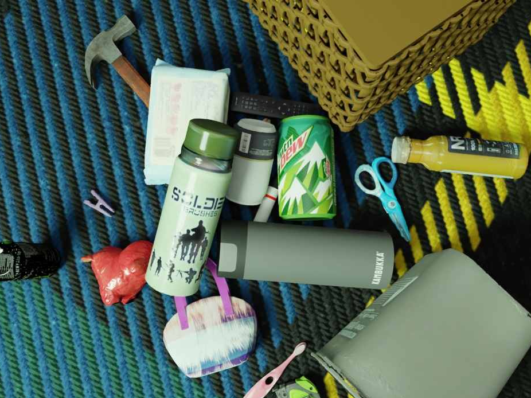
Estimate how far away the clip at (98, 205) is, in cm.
80.8
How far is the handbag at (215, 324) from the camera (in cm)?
76.9
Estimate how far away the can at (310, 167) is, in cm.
76.5
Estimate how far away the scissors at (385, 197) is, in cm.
79.3
